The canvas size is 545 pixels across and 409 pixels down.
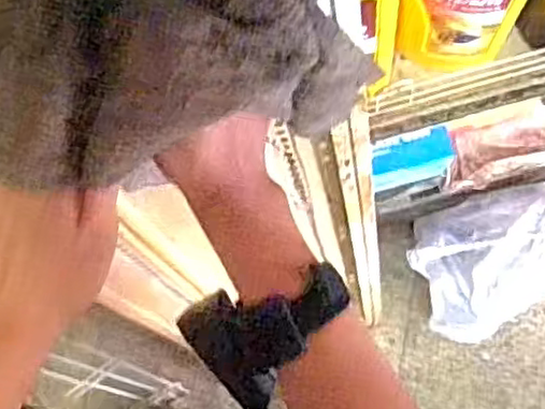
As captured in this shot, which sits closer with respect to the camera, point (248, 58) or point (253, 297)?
point (248, 58)

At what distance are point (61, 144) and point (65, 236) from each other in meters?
0.05

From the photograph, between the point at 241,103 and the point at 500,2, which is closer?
the point at 241,103

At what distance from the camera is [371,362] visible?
399mm

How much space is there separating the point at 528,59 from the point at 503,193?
0.70 metres

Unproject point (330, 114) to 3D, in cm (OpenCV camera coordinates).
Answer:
(4.0, -6.1, 48.0)

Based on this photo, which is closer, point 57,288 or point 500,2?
point 57,288

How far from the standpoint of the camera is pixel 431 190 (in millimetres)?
1239

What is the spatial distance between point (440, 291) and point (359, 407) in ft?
2.86

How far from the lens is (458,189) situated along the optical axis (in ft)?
4.04

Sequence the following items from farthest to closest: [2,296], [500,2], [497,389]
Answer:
[497,389], [500,2], [2,296]

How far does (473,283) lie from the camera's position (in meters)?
1.18

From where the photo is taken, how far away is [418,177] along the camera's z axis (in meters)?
1.22

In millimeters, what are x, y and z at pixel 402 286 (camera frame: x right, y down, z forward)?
(259, 159, 1422)

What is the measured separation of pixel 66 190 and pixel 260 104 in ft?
0.35

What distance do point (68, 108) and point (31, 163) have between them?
0.04 metres

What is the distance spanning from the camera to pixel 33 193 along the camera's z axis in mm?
373

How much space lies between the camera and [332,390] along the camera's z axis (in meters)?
0.40

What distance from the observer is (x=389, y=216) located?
1.29 metres

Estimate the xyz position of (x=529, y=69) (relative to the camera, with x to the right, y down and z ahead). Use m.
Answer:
(0.223, -0.118, 0.602)

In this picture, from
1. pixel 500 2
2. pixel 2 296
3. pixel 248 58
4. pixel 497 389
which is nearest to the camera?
pixel 248 58

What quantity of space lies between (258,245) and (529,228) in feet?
2.82

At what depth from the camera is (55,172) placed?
370 mm
